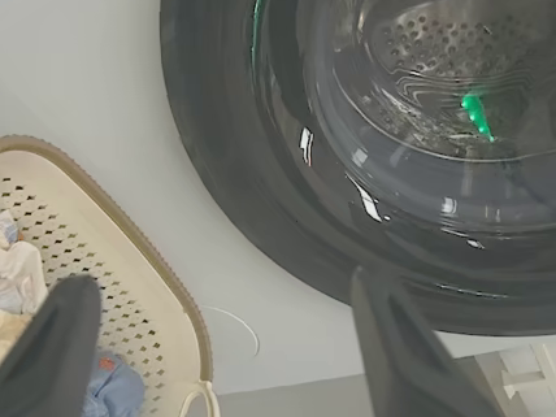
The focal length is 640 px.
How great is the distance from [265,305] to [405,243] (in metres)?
0.17

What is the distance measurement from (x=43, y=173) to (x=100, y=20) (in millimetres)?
126

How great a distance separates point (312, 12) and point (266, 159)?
0.11 m

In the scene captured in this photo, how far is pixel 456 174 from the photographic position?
0.53 meters

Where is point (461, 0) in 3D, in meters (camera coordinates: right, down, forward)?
(0.130, -0.147, 0.452)

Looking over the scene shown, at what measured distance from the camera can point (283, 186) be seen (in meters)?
0.50

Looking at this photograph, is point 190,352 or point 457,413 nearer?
point 457,413

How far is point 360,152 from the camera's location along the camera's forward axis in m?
0.53

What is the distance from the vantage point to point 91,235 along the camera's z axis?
53.3cm

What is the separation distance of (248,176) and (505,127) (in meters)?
0.20

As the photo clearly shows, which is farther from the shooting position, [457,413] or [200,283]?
[200,283]

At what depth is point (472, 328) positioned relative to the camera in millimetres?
556

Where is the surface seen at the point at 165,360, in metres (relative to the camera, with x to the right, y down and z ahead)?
(-0.101, 0.137, 0.582)

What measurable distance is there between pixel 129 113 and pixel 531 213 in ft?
1.09

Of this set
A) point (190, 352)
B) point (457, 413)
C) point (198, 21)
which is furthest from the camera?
point (190, 352)

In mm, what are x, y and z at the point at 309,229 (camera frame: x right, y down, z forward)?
(26, 17, 521)

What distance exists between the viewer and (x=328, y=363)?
0.69 meters

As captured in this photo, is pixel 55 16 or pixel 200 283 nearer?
pixel 55 16

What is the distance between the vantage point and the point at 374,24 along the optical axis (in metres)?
0.47

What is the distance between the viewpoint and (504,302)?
1.774 feet

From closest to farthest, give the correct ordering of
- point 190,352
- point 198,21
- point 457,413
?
1. point 457,413
2. point 198,21
3. point 190,352

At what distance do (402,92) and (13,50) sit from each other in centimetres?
30.3

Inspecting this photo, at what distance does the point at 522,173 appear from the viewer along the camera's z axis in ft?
1.71
